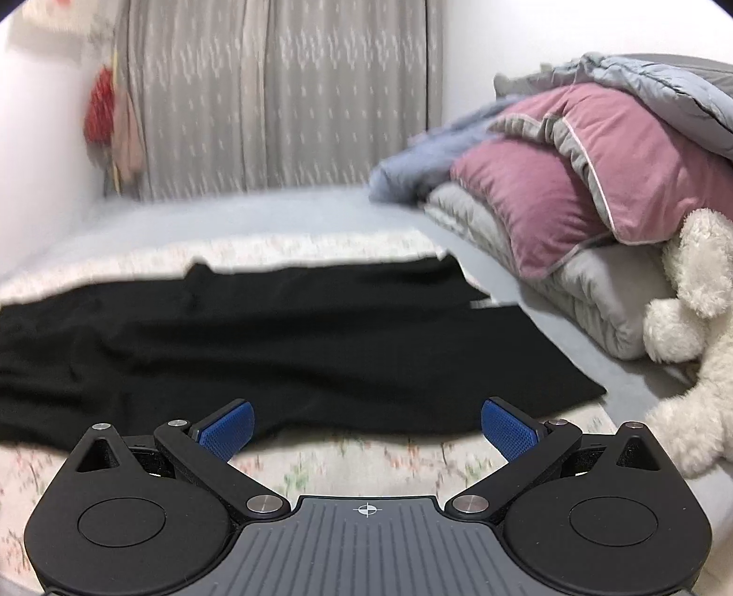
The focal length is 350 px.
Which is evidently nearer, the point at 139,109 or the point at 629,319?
the point at 629,319

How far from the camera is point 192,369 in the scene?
12.50 inches

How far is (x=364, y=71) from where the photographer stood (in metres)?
2.175

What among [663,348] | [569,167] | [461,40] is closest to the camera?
[663,348]

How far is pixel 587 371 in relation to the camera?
321mm

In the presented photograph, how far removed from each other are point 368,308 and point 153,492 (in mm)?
372

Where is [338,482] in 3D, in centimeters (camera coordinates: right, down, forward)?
(-1.9, 12.2, 21.2)

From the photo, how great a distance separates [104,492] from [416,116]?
2.725 m

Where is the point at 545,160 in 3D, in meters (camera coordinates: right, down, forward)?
(0.277, -0.219, 0.473)

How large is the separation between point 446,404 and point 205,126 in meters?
2.621

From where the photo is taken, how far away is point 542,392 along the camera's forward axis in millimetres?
288

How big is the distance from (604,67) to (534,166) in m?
0.235

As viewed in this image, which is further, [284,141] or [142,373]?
[284,141]

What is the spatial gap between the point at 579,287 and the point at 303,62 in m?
2.486

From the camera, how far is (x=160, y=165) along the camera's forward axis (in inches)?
87.67

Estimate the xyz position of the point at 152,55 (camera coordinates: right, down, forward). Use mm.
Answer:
(-1611, -1862, 1825)

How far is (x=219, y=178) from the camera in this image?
7.696 feet

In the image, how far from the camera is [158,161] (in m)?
2.209

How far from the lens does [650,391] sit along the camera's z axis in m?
0.277

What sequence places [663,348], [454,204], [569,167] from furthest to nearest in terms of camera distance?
[454,204] > [569,167] > [663,348]

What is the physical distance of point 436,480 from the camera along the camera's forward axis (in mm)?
212

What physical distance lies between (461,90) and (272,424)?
246.2 centimetres
